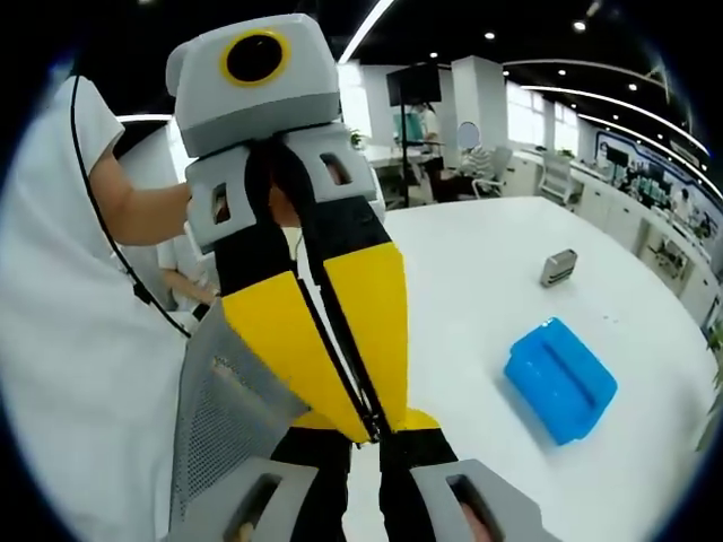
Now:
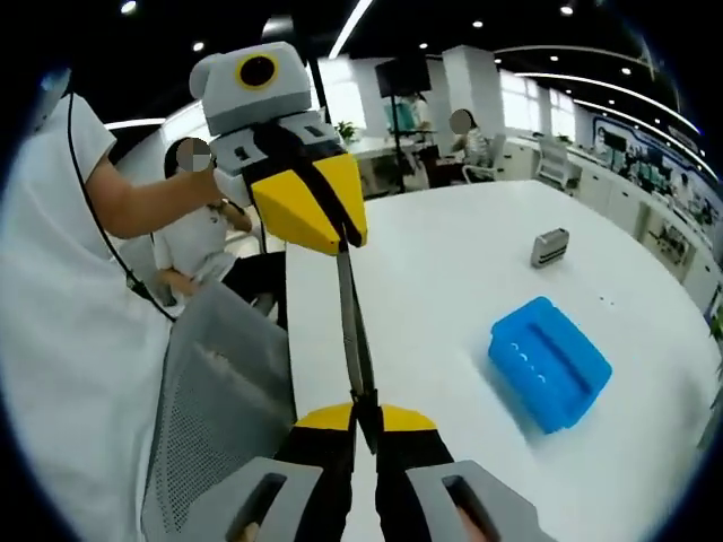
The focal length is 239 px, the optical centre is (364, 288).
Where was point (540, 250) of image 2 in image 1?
[550, 270]
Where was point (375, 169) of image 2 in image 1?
[380, 179]
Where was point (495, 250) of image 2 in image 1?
[507, 268]
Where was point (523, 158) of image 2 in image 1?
[526, 172]
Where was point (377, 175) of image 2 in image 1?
[382, 184]
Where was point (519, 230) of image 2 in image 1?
[528, 249]
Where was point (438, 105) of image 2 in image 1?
[446, 116]
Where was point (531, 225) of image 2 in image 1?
[539, 244]
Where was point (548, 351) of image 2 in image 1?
[558, 369]
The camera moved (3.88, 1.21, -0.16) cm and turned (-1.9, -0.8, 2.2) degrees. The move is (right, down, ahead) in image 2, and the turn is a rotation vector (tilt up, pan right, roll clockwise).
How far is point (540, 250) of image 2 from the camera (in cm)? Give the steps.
In image 1: (550, 270)
Lens distortion: too large to triangulate
Depth by eye ~ 37.2 cm
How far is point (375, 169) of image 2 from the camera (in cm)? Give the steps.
In image 1: (380, 179)
Lens distortion: too large to triangulate
Depth by eye ~ 253.4 cm
